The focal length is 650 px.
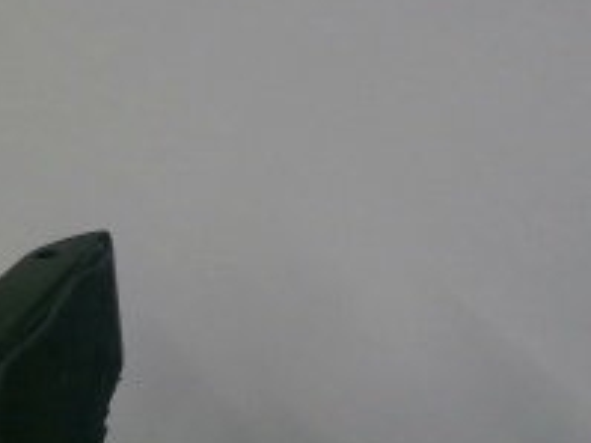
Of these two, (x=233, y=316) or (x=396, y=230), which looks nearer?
(x=233, y=316)

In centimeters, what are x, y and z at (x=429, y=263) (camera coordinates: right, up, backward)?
(3.6, -1.1, -17.5)

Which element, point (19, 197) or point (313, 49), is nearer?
point (19, 197)

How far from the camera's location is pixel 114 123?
0.640ft

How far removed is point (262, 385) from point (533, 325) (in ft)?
0.24

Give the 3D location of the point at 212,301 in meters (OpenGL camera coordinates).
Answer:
(-0.020, -0.019, -0.157)

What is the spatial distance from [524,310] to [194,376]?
0.09 m

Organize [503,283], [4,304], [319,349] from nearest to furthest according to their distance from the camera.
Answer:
[4,304]
[319,349]
[503,283]

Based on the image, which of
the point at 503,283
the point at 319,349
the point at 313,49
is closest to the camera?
the point at 319,349

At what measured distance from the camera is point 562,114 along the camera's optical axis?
0.763ft

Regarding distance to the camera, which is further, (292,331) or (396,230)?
(396,230)

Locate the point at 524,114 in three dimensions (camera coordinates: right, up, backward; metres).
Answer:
(0.082, 0.038, -0.229)

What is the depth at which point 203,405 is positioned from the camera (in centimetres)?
13.8

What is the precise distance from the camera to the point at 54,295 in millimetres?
77

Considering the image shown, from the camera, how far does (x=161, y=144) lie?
192 millimetres

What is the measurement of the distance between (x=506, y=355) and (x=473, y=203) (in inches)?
2.08

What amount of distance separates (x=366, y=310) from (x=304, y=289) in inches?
0.65

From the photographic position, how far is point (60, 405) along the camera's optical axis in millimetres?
75

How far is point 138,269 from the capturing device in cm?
16.0

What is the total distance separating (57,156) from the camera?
183 mm

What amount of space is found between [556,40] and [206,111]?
16.0 cm

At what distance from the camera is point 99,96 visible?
0.665ft

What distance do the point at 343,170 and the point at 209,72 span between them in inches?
2.41
